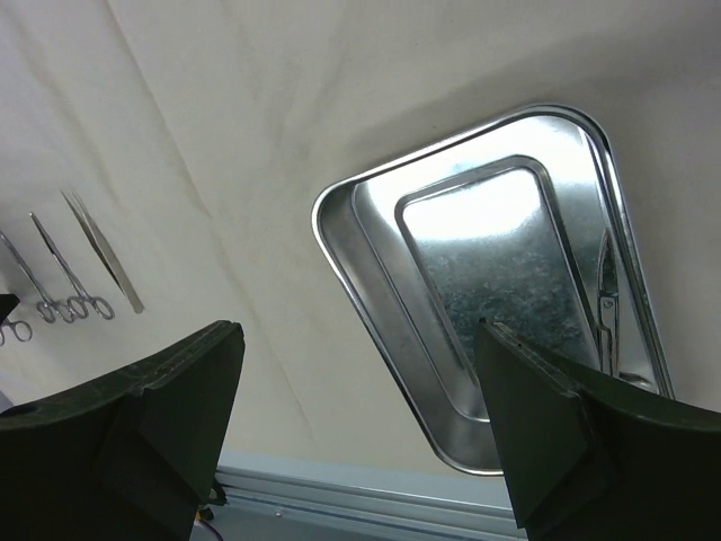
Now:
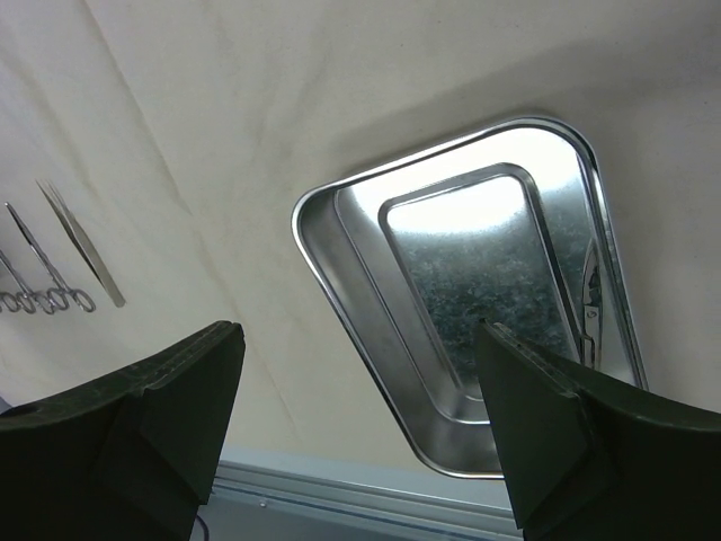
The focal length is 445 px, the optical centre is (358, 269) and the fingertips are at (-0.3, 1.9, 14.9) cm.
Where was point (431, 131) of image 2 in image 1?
[445, 126]
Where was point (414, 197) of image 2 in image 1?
[429, 193]
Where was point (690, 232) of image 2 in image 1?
[704, 217]
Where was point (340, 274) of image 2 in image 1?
[359, 271]
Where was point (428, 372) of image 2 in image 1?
[445, 370]
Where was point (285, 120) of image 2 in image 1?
[303, 120]
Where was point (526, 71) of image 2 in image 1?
[538, 63]
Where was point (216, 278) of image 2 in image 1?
[234, 281]
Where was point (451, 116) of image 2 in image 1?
[464, 111]
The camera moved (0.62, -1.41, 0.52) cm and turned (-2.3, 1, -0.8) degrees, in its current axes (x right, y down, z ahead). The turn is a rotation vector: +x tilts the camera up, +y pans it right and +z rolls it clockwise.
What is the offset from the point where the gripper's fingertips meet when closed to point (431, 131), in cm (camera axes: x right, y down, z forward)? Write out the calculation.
Match in image 1: (445, 126)
Lens distortion: small
Without the rotation = (445, 126) rotated by (2.3, -1, 0.8) degrees = (440, 108)
Disparity in y = 108 − 131 = -23 px
Pixels from centre = 108 − 269 = -161 px
Depth = (focal length × move down − pixels from centre × move ahead) ÷ disparity = (445 × (-1.41) − (-161) × 0.52) ÷ (-23) = (-627.45 − (-83.72)) ÷ (-23) = -543.73 ÷ (-23) = 23.6 cm
Right of the camera = (x − centre x) × depth ÷ focal length = (431 − 358) × 23.6 ÷ 445 = 3.9 cm
Down from the camera = (y − centre y) × depth ÷ focal length = (131 − 269) × 23.6 ÷ 445 = -7.3 cm
Offset = (right, down, depth) − fingertips = (3.9, -7.3, 23.6) − (-0.3, 1.9, 14.9) = (4.2, -9.2, 8.7) cm
Would closing now pinch that exact spot? no
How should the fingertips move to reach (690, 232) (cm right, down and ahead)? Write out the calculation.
Match in image 1: (704, 217)
Lens distortion: small
Without the rotation = (704, 217) rotated by (2.3, -1, 0.8) degrees = (694, 204)
Disparity in y = 204 − 232 = -28 px
Pixels from centre = 204 − 269 = -65 px
Depth = (focal length × move down − pixels from centre × move ahead) ÷ disparity = (445 × (-1.41) − (-65) × 0.52) ÷ (-28) = (-627.45 − (-33.8)) ÷ (-28) = -593.65 ÷ (-28) = 21.2 cm
Right of the camera ≈ 16.0 cm
Down from the camera ≈ -1.8 cm
Offset = (right, down, depth) − fingertips = (16.0, -1.8, 21.2) − (-0.3, 1.9, 14.9) = (16.3, -3.7, 6.3) cm
Would closing now pinch that exact spot? no
